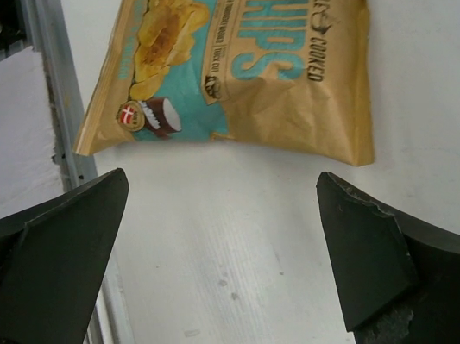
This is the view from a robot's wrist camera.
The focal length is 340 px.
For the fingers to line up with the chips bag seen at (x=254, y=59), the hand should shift 19 millimetres to the right.
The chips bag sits 257 millimetres from the camera.
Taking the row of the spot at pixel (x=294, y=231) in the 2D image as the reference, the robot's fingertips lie above it.
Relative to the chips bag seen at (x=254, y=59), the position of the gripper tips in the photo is lower.
